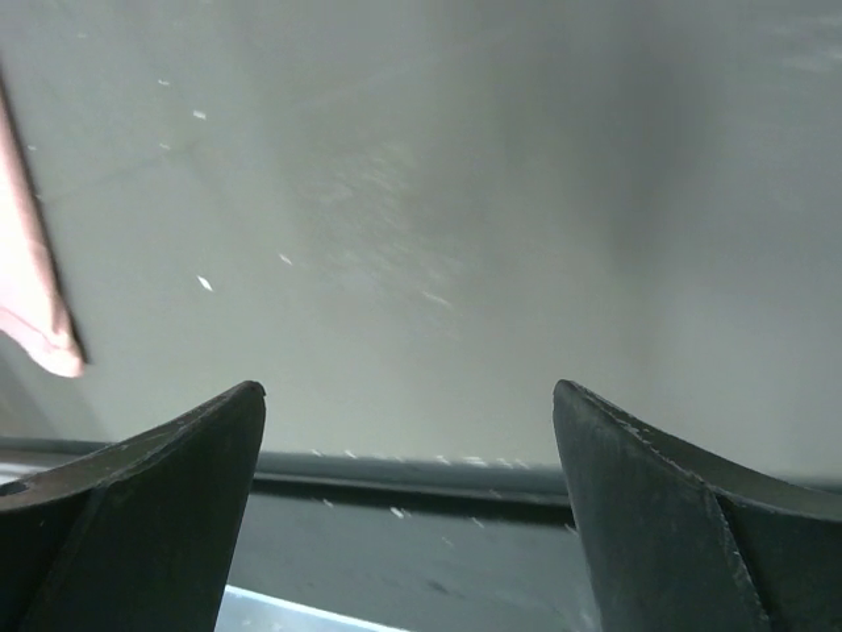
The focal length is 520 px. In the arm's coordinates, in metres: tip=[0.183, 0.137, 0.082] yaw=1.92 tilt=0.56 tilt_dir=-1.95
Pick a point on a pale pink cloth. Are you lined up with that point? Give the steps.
Pale pink cloth: at (33, 310)
Spot straight below the gripper: (488, 290)
Offset right in the picture ≈ -0.312 m
Offset up in the picture ≈ -0.076 m
Picture right, in the arm's axes = (cos(yaw), sin(yaw)) = (cos(1.92), sin(1.92)) = (-0.342, 0.940)
Picture up, in the arm's axes = (-sin(yaw), cos(yaw)) = (-0.940, -0.342)
Move = offset right * picture right + offset up * picture up = -0.312 * (-0.342, 0.940) + (-0.076) * (-0.940, -0.342) = (0.178, -0.267) m
Goal = tip + move = (0.183, 0.137) + (0.178, -0.267) = (0.361, -0.130) m
Distance to move = sqrt(0.178^2 + (-0.267)^2) = 0.321 m
Lined up (within 0.02 m)? 0.321 >= 0.02, so no
